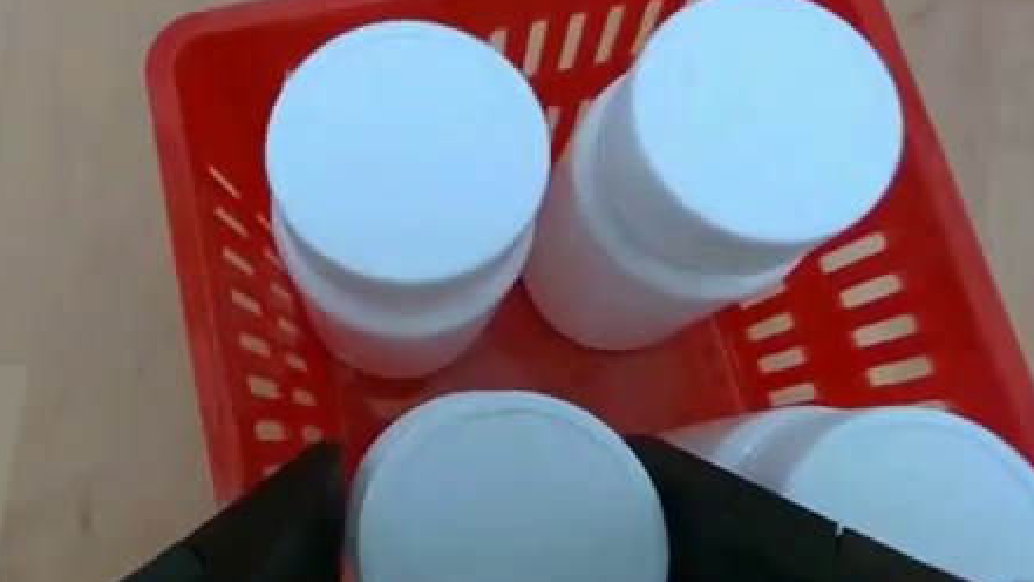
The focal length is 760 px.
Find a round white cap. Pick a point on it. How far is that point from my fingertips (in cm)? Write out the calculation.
Where the fingertips would meet: pixel (478, 463), depth ≈ 11.0 cm
Round white cap: pixel (507, 529), depth ≈ 8.3 cm
Forward = object depth − fingertip depth = 8.3 − 11.0 = -2.7 cm
Right of the fingertips ≈ 0.1 cm
Down from the fingertips ≈ 0.3 cm
Total distance = √(forward² + right² + down²) = √((-2.7)² + 0.1² + 0.3²) = 2.7 cm
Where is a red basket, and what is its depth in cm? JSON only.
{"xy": [882, 329], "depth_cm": 12.5}
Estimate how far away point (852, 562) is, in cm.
6.6
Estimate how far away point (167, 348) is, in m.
0.16
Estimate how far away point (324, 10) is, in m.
0.11
